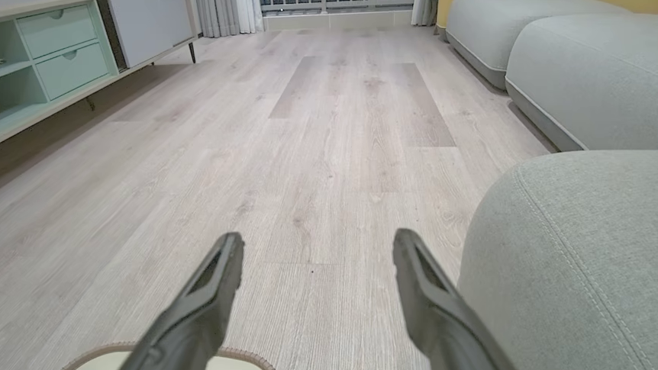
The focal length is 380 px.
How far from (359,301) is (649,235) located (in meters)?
0.519

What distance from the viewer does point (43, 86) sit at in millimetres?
1359

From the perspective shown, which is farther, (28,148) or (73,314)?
(28,148)

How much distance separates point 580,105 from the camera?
42.24 inches

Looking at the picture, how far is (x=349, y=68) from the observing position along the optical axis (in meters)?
2.397

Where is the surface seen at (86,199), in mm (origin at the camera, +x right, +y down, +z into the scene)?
(-758, 47, 1160)

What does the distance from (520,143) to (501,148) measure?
80 millimetres

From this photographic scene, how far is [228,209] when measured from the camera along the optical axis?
108.1 centimetres

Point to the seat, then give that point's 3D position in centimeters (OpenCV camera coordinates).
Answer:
[629, 288], at (23.4, 8.1, 30.2)

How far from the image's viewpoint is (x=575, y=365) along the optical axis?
29.9 centimetres

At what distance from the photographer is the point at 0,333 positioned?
2.383ft

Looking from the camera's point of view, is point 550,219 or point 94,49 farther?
point 94,49

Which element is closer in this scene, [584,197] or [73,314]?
[584,197]

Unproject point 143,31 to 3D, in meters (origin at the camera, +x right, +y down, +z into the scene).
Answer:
(-0.989, -0.820, 1.985)

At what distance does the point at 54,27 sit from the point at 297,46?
1.916 meters

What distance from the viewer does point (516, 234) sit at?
1.424 ft

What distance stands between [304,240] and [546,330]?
650mm

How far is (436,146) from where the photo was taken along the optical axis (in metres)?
1.357
